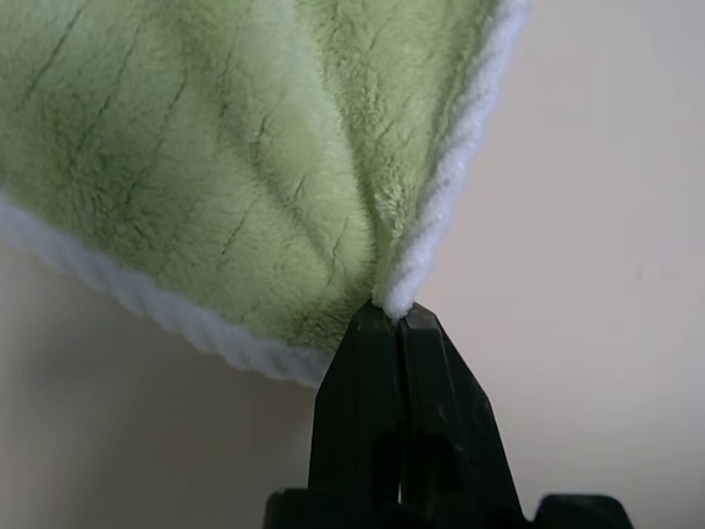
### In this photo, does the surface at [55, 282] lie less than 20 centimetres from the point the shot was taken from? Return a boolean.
True

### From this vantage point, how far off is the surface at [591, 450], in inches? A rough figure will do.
7 inches

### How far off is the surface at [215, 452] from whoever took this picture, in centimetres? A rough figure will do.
14 centimetres

